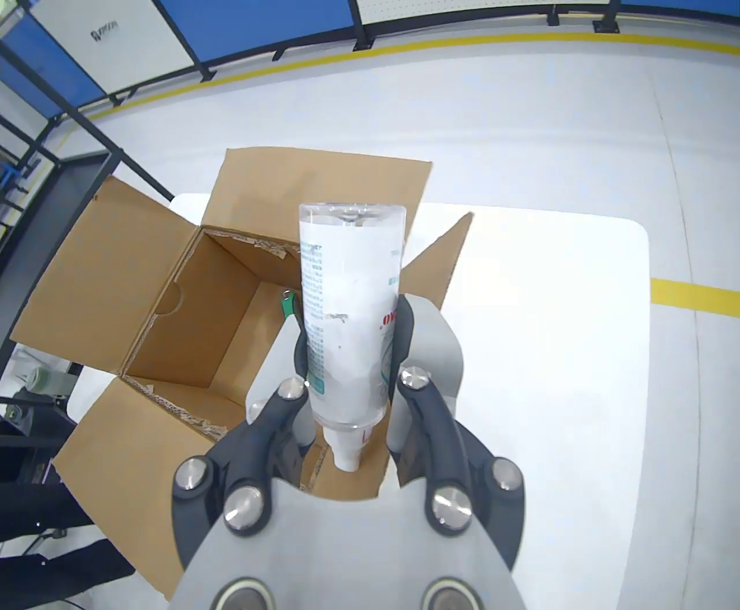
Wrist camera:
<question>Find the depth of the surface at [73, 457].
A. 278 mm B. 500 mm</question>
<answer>A. 278 mm</answer>
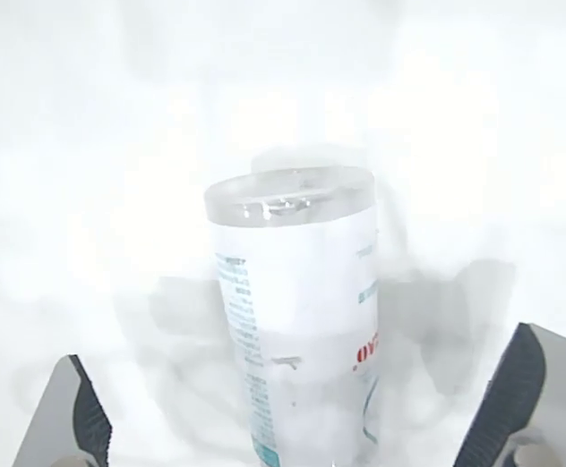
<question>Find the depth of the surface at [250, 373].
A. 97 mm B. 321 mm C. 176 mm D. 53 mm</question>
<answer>A. 97 mm</answer>
